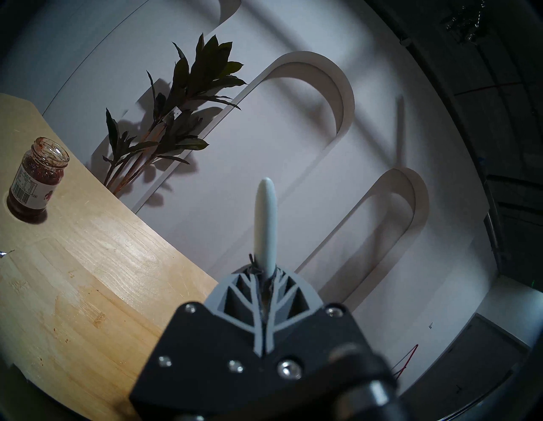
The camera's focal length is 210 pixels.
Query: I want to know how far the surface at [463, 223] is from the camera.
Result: 206.9 cm
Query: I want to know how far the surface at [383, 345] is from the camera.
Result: 207.5 cm
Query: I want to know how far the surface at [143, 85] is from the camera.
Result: 147.7 cm
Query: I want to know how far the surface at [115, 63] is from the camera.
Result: 140.3 cm
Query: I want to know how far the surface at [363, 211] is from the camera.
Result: 200.3 cm
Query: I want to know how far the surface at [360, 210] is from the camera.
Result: 199.6 cm
